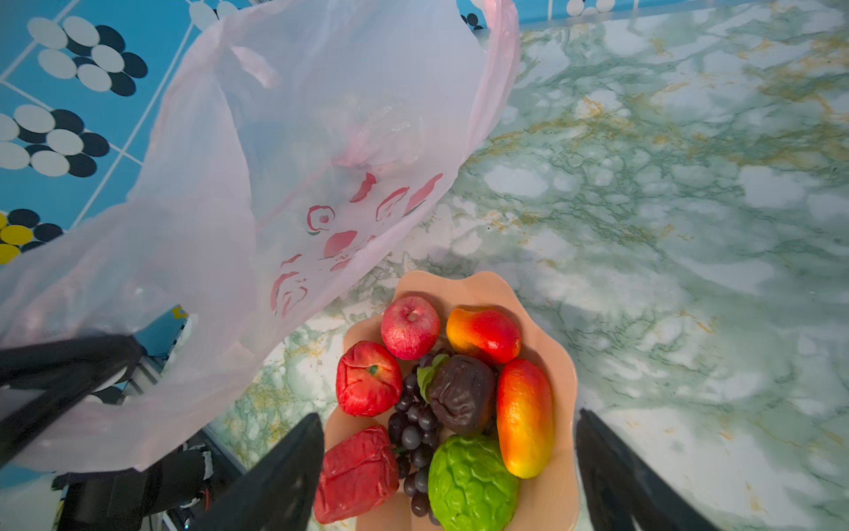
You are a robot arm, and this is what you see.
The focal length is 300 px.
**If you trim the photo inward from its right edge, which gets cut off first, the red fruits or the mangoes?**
The mangoes

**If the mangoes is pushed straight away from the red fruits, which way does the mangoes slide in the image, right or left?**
Right

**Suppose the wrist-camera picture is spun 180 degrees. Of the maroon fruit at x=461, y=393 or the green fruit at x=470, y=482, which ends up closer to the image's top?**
The green fruit

